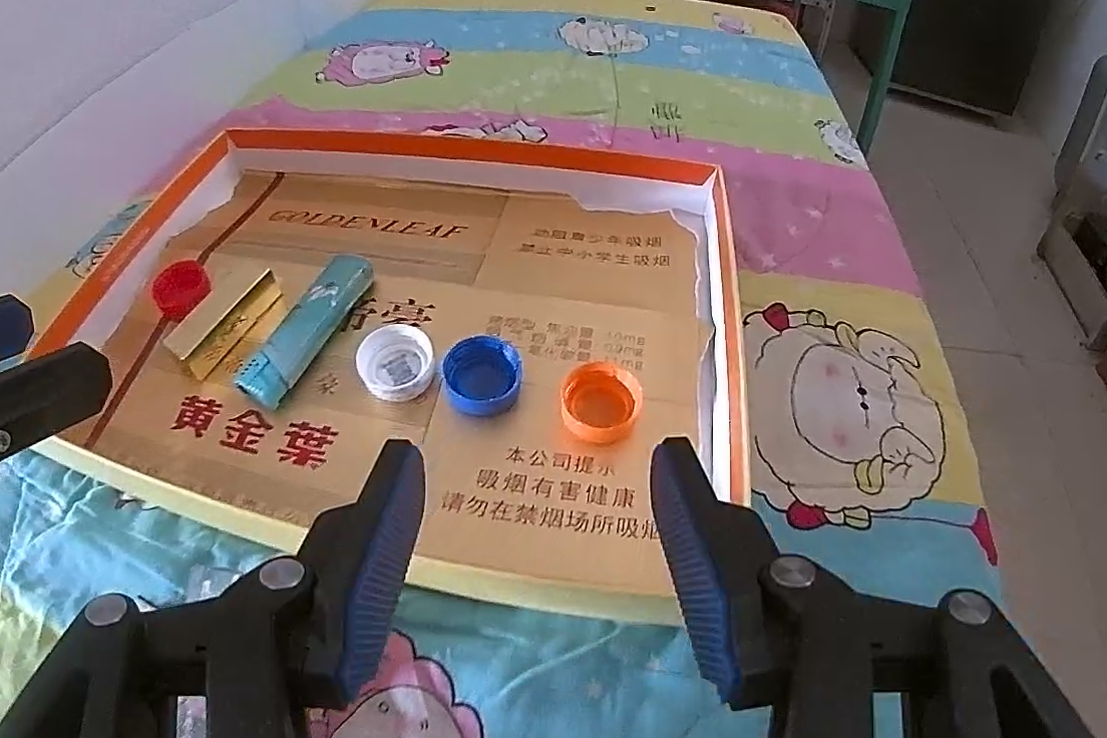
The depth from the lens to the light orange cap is 235 mm.
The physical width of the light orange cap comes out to 31 mm.
